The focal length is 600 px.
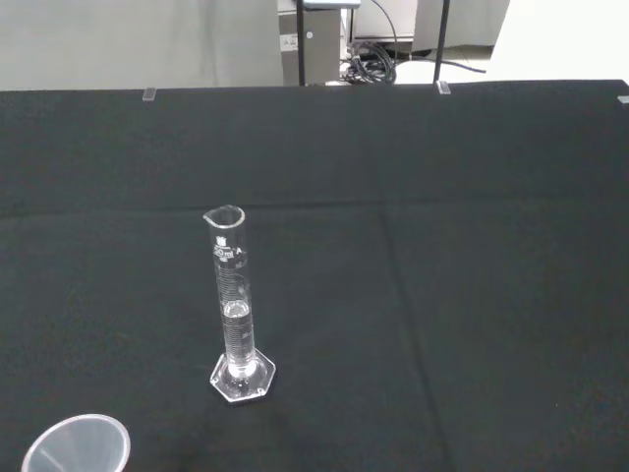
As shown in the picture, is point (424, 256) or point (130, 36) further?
point (130, 36)

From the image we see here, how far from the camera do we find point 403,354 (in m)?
0.603

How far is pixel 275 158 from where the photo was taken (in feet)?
2.854

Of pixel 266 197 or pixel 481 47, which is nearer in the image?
pixel 266 197

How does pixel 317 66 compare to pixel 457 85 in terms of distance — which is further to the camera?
pixel 317 66

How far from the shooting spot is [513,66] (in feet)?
6.009

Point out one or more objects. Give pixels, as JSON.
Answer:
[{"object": "clear funnel", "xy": [74, 448]}, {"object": "clear glass graduated cylinder", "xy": [233, 306]}]

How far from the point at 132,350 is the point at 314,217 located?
28.1 centimetres

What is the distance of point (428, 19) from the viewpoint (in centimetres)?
256.1

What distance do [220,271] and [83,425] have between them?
0.145 metres

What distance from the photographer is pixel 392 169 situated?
854 mm

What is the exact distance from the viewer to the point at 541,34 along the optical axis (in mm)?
1717

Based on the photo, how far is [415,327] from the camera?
0.629 metres

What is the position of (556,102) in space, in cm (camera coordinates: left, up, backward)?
(-40.1, 22.5, -101.3)

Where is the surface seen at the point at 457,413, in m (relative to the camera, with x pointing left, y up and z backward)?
(-0.128, -0.162, -0.553)

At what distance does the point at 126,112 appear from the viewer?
0.961 meters

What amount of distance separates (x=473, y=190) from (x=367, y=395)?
370 mm

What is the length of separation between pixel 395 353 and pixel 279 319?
0.414ft
